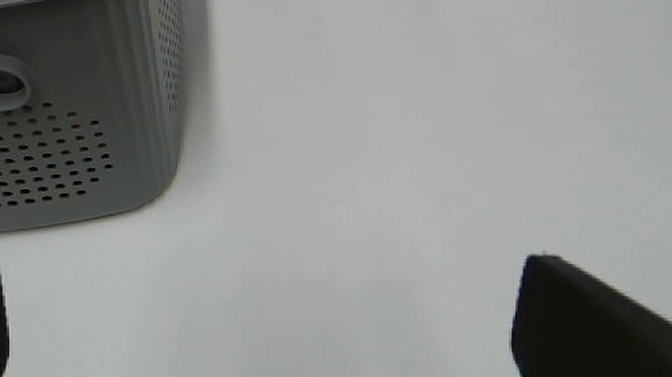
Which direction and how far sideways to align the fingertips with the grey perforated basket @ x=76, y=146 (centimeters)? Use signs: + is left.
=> +10.2
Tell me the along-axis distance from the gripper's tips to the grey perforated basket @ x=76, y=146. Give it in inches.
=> 9.7
